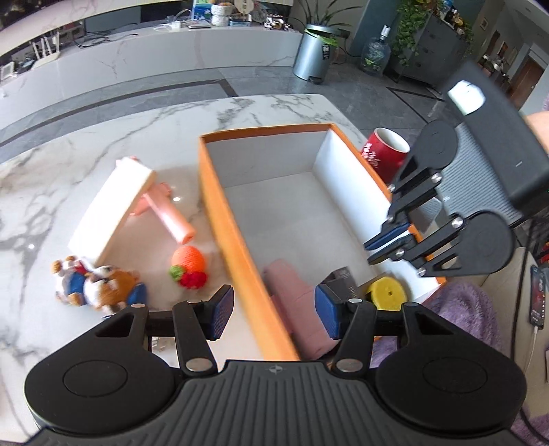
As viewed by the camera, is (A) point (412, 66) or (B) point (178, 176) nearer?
(B) point (178, 176)

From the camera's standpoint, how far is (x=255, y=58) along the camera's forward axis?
4.815 feet

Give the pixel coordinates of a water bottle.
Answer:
(376,53)

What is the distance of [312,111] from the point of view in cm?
56.9

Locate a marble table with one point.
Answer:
[103, 144]

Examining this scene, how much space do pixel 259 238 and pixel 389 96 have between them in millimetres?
2049

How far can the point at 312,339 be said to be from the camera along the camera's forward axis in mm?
214

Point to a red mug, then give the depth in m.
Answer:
(386, 151), 0.404 m

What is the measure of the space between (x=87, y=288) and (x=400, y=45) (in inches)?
107.32

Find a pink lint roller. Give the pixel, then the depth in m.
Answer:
[170,216], 0.310 m

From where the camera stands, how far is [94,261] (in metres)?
0.25

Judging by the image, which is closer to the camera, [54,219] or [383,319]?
[383,319]

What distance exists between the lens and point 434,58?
1.84 metres

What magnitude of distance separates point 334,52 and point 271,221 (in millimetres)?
1599

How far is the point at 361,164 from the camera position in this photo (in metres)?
0.33

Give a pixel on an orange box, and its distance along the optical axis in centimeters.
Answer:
[220, 209], 26.2 centimeters

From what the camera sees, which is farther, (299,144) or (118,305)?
(299,144)

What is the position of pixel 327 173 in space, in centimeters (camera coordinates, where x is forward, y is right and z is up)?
(39.8, 8.5, 9.3)

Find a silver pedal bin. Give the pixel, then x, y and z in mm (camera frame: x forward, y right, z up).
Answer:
[314, 51], at (1358, 258, 1158)

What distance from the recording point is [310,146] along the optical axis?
381 mm

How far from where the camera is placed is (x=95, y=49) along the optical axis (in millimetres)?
901

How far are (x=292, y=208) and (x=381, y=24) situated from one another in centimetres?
240.6

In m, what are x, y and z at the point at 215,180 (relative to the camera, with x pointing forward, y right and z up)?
(0.250, -0.059, 0.051)
